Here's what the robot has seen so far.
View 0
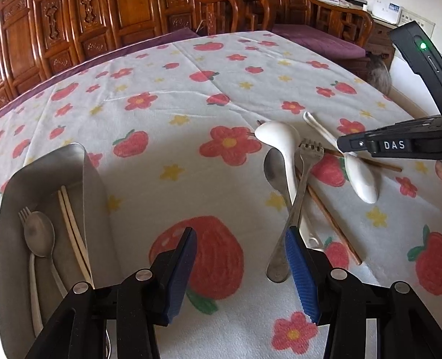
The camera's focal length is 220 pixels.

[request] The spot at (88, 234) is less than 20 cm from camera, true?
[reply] Yes
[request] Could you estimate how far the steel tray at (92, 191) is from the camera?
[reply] It's roughly 17.3 cm from the lens.
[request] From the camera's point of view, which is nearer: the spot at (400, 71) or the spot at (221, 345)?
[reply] Going with the spot at (221, 345).
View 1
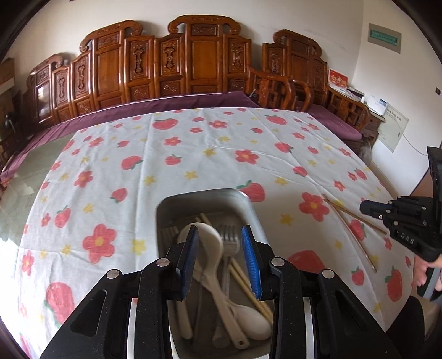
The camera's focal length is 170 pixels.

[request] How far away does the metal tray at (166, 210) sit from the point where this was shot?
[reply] 21.7 cm, roughly.
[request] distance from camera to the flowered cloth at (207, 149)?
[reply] I'd estimate 38.8 cm.
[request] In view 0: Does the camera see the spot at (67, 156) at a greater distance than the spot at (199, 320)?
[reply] Yes
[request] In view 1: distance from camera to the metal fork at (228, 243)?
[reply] The metal fork at (228, 243) sits about 23.1 cm away.
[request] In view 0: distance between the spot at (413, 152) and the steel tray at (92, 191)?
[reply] Best guess: 25.3 cm.
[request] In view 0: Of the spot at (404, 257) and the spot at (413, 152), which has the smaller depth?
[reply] The closer one is the spot at (413, 152).
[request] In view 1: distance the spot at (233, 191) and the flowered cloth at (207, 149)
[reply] My estimate is 18.7 cm.
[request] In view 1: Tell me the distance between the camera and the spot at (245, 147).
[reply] 40.7 cm from the camera.
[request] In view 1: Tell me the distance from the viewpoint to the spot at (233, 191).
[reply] Roughly 23.3 cm from the viewpoint.
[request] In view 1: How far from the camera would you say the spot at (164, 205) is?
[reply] Looks like 21.1 cm.
